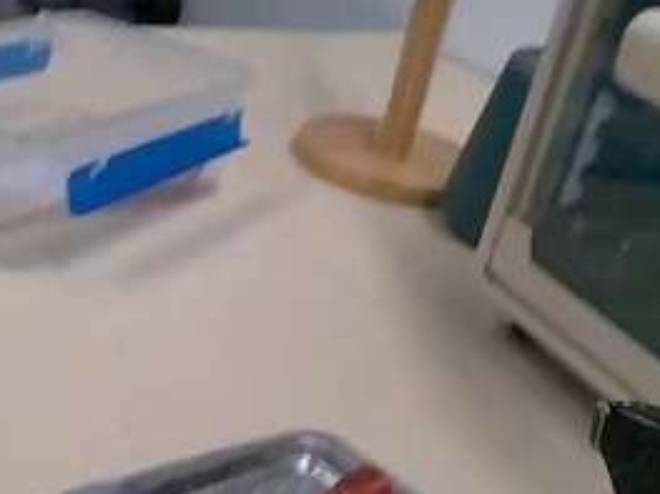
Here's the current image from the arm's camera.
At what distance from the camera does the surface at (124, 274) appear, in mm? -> 473 mm.
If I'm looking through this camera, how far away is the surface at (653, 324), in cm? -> 41.3 cm.
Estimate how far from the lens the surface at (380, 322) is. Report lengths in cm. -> 48.9 cm.
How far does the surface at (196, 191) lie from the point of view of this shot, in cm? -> 58.1 cm.
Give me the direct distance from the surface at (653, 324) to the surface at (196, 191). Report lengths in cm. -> 27.4 cm.
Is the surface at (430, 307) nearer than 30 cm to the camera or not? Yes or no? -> No.
